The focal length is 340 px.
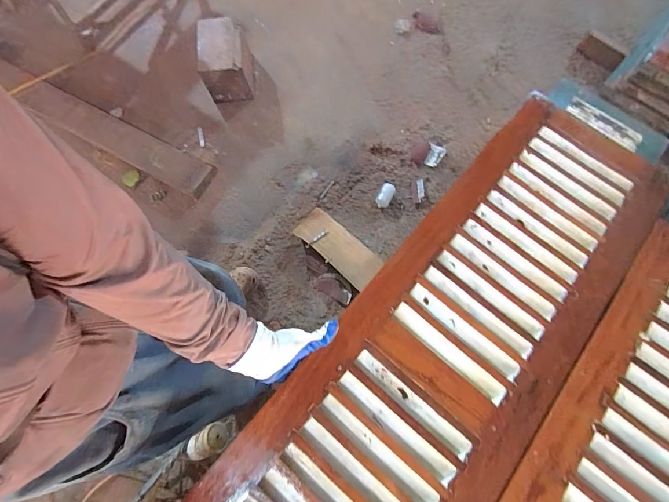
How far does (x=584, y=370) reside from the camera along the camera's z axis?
0.502 m

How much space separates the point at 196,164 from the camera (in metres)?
1.412

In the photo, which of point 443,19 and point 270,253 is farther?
point 443,19

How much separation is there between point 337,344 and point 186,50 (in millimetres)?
1708

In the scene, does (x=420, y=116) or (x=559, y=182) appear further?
(x=420, y=116)

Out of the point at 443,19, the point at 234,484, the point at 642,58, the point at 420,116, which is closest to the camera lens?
the point at 234,484

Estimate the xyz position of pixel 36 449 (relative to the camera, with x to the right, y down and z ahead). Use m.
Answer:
(-0.303, 0.203, 0.355)

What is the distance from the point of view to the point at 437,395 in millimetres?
495

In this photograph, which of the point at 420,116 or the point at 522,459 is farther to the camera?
the point at 420,116

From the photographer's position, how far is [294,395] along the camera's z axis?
1.613 ft

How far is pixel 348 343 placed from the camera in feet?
1.696

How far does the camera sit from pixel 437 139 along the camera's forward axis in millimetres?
1453

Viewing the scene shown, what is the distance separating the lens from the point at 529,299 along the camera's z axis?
1.820 feet

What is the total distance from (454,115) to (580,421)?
132.8 cm

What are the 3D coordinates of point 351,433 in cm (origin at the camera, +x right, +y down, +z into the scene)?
(2.7, 26.7, 48.7)

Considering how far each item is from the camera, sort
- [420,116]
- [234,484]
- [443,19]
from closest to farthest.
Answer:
[234,484] → [420,116] → [443,19]

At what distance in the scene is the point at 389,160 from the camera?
1428 mm

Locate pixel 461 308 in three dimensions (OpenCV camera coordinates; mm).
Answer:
(212, 96, 546)

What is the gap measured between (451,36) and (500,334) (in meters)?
1.627

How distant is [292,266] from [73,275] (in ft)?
3.350

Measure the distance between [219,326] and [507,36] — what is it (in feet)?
6.161

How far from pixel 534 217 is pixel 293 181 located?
1.000 meters

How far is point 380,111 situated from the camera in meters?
1.513
